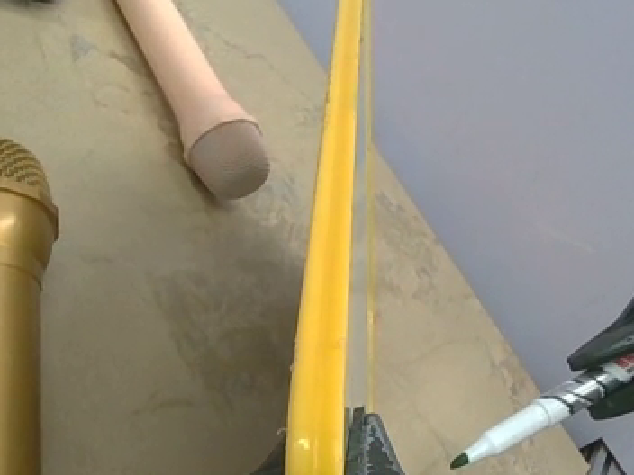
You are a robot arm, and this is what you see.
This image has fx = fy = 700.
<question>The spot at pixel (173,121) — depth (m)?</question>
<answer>Estimated at 0.467 m.</answer>
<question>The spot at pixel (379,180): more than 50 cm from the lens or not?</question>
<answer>yes</answer>
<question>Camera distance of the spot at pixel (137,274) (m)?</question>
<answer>Approximately 0.360 m.</answer>
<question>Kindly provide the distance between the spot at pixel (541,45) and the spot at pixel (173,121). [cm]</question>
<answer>I'd say 37.4 cm.</answer>
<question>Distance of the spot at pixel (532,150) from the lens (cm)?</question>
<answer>Roughly 67.6 cm.</answer>
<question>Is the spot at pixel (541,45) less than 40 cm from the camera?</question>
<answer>no</answer>
